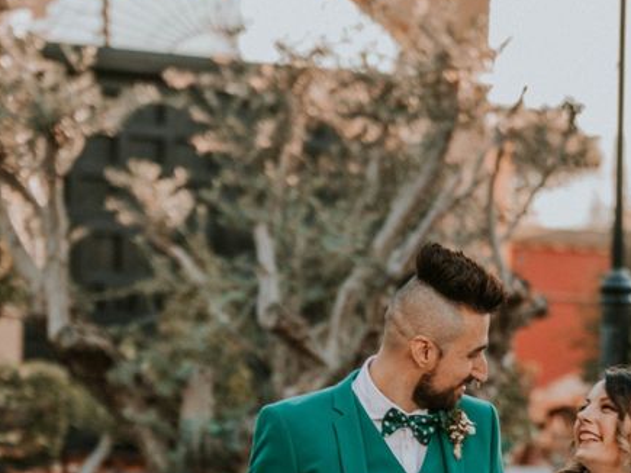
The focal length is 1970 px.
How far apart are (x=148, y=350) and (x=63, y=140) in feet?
4.65

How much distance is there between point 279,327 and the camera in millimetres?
10604

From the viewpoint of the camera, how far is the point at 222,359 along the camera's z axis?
1167 cm

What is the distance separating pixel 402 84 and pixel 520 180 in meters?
1.23

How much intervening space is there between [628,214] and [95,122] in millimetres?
12999

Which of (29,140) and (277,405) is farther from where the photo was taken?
(29,140)

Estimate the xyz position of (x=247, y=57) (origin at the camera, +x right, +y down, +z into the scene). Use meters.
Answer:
(-0.53, -1.40, 15.42)

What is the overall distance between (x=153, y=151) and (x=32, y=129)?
5878 mm

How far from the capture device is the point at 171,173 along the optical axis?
1687 cm

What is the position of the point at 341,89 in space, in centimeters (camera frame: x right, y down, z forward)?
(16, -90, 1202)

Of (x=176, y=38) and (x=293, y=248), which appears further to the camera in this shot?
(x=176, y=38)

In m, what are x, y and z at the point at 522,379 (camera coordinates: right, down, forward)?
(1.44, 0.99, 13.68)

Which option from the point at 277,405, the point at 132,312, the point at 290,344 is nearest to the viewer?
the point at 277,405

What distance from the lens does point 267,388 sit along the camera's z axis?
11.6 m

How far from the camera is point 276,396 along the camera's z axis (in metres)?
11.3

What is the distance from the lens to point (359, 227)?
1170 centimetres

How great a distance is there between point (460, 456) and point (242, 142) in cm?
782

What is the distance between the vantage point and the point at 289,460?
4.55 metres

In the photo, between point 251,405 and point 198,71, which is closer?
point 251,405

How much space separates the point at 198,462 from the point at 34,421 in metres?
3.49

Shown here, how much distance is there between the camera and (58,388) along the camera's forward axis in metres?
14.6

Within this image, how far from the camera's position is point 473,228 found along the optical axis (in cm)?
1256

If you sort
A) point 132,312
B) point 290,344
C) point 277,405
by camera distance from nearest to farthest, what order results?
point 277,405, point 290,344, point 132,312
